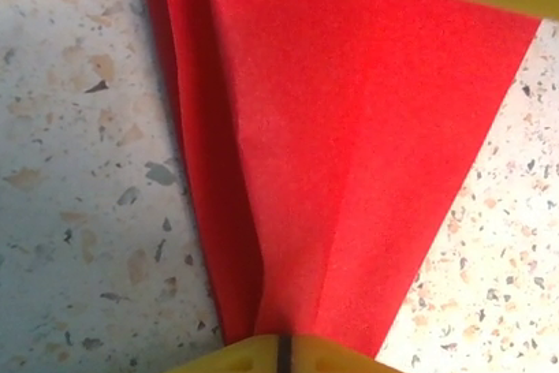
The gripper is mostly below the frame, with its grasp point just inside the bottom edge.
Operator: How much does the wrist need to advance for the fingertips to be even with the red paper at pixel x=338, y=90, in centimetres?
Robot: 1.8
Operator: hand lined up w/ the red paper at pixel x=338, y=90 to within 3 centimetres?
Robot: no
